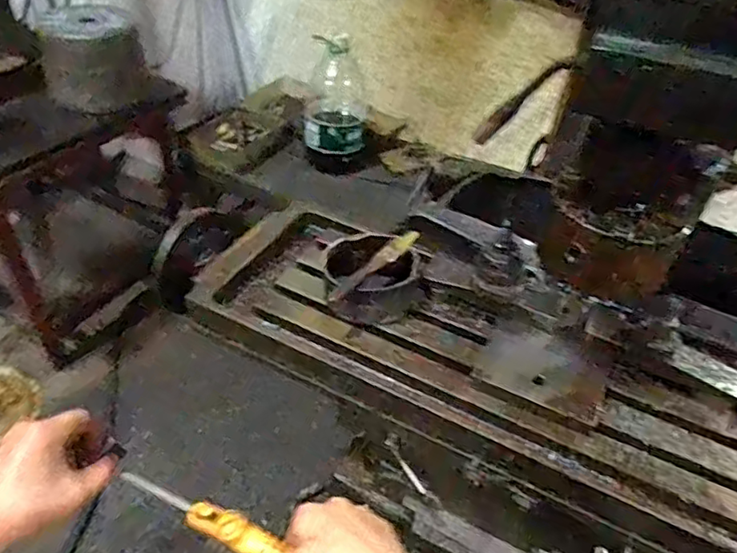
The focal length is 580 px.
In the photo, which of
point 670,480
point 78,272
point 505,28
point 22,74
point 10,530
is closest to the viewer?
point 10,530

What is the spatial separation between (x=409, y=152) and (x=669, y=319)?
1168 millimetres

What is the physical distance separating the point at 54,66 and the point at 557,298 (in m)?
1.31

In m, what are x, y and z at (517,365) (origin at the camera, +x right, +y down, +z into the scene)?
(0.161, 0.096, 0.629)

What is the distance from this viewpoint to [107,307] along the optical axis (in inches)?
69.30

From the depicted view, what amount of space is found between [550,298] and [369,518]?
350 mm

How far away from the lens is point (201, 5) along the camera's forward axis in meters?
2.07

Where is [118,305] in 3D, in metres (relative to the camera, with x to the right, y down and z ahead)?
(-0.763, 0.089, 1.780)

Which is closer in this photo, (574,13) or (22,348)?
(574,13)

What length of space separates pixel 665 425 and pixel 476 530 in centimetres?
23.9

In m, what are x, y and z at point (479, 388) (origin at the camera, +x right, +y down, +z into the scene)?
(0.117, 0.118, 0.613)

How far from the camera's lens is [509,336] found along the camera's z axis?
25.55 inches

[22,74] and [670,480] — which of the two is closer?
[670,480]

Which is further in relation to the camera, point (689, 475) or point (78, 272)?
point (78, 272)

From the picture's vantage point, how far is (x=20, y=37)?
5.528ft

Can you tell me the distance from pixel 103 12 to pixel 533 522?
151.0 cm

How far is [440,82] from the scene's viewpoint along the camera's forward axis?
185.8cm

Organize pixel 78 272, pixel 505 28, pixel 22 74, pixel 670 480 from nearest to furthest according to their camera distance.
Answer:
pixel 670 480 → pixel 22 74 → pixel 505 28 → pixel 78 272

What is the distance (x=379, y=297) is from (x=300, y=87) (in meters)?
1.41

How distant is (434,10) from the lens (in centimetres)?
179.1

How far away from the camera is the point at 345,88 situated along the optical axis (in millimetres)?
1666

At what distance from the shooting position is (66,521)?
133.8cm

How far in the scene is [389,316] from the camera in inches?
26.94
